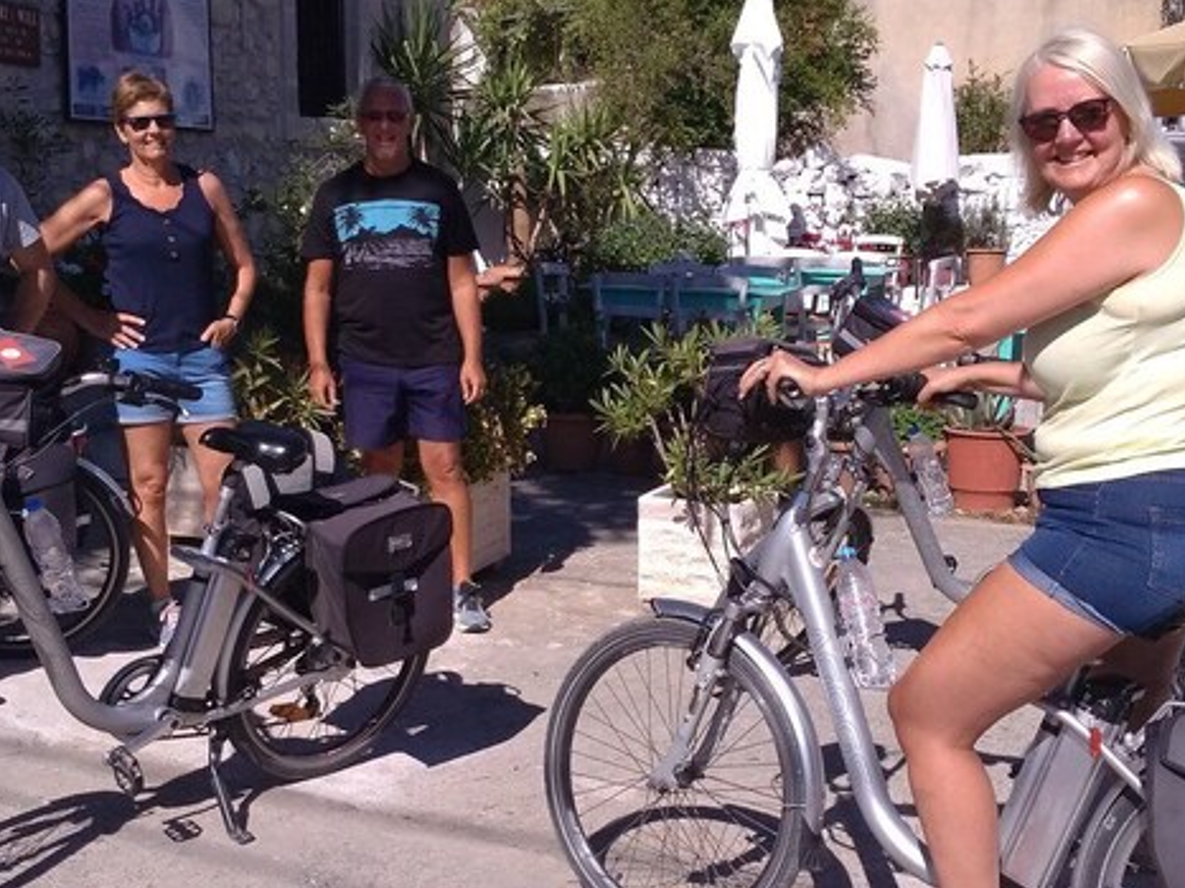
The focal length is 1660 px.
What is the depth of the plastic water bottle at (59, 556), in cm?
428.1
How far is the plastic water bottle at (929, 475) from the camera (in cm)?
465.6
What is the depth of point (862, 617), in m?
3.467
